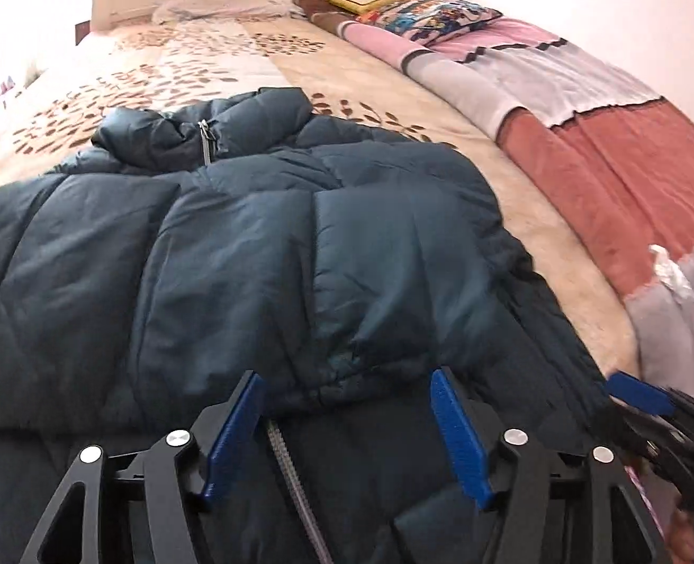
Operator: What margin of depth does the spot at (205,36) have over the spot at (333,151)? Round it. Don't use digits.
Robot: thirty-nine centimetres
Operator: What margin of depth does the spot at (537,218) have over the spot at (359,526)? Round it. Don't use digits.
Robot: twenty-seven centimetres
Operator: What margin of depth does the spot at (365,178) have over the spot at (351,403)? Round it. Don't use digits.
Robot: eleven centimetres
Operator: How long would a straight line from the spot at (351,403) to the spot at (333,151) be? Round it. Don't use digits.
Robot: twenty-four centimetres
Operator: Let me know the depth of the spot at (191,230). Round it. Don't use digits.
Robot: nineteen centimetres
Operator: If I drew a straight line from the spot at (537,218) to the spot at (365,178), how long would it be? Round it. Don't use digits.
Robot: twenty-eight centimetres
